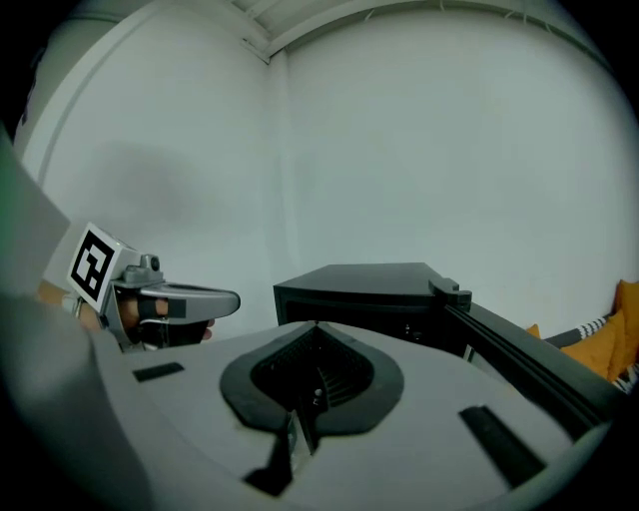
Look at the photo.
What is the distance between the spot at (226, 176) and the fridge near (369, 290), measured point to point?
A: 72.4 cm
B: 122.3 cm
A
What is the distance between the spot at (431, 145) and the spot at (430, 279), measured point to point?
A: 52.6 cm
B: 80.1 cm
A
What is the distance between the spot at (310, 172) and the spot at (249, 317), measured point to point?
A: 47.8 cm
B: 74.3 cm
B
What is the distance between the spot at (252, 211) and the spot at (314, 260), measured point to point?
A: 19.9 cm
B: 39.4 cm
B
